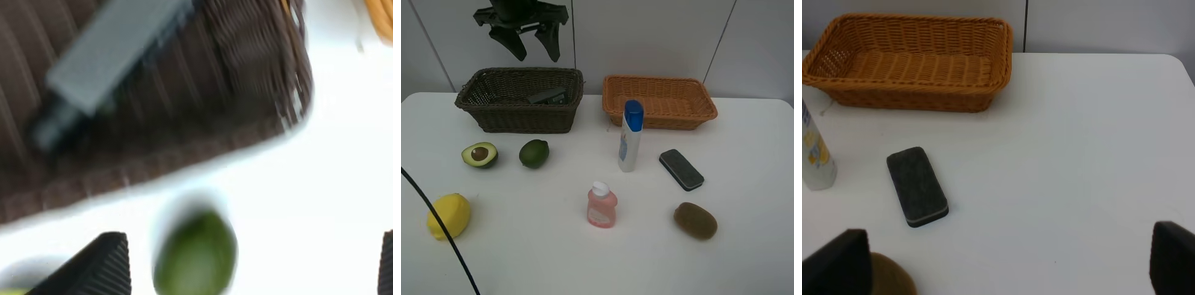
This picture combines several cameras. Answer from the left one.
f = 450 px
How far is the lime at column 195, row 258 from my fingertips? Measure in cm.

19.6 cm

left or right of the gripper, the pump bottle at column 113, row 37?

left

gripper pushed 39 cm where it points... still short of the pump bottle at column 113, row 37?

nope

